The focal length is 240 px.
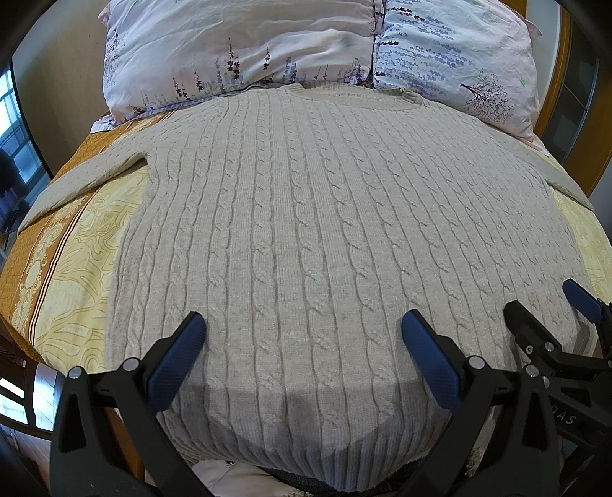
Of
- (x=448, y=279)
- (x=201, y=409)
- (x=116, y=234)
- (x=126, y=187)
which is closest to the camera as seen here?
(x=201, y=409)

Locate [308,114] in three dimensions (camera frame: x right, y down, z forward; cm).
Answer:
(0.5, -16.0, 24.5)

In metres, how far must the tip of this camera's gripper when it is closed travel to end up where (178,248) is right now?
0.09

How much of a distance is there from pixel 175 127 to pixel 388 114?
0.28m

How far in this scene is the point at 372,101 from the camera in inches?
11.10

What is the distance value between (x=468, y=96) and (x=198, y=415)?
520 millimetres

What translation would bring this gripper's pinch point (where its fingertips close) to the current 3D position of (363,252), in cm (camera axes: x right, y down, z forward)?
(3.4, -3.3, 0.1)

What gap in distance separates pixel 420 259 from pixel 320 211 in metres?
0.07

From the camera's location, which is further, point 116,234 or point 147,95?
point 147,95

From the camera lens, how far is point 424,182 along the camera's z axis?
0.564ft

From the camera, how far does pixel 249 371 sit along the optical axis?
9.5 cm

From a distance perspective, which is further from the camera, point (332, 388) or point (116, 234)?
point (116, 234)

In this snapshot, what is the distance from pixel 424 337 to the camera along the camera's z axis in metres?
0.09

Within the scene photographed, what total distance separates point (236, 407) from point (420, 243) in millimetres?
137

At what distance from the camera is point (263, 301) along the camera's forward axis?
11.5 cm

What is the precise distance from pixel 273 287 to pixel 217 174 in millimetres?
110

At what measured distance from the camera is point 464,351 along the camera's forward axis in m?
0.10

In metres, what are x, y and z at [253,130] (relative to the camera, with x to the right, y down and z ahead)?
(-0.052, -0.123, 0.215)

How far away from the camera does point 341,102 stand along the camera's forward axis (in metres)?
0.27

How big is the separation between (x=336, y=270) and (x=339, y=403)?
68 millimetres

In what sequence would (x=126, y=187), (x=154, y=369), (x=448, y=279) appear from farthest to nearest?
(x=126, y=187) > (x=448, y=279) > (x=154, y=369)

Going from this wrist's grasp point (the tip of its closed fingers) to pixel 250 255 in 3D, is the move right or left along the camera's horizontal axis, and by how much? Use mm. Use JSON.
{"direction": "left", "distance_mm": 30}

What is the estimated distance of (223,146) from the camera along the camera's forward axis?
196mm

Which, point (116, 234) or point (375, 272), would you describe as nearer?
point (375, 272)

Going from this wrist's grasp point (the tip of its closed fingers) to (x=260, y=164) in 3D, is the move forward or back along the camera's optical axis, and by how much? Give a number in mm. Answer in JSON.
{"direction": "forward", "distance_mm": 51}

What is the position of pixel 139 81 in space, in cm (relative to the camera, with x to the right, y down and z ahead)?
(-28.3, -29.0, 24.6)

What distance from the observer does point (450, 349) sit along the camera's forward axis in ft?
0.23
